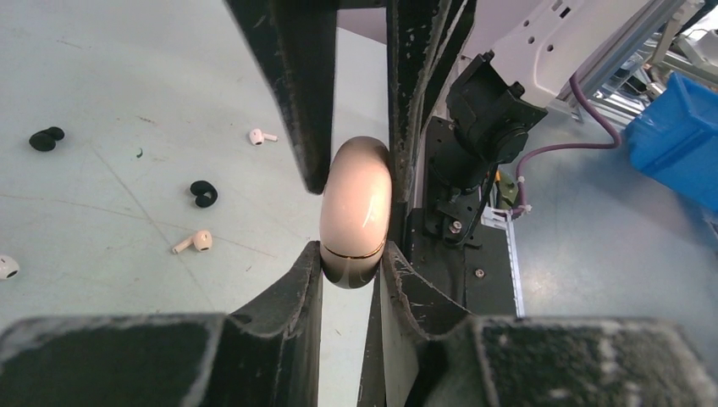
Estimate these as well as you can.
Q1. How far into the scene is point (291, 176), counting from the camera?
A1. 39.1 centimeters

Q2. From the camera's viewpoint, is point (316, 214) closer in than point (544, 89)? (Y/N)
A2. N

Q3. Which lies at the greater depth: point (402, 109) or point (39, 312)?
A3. Point (39, 312)

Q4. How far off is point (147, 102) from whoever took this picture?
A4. 39.1 centimeters

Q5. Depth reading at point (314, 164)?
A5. 13.1 centimeters

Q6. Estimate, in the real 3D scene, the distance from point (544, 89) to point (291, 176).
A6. 25.5 centimeters

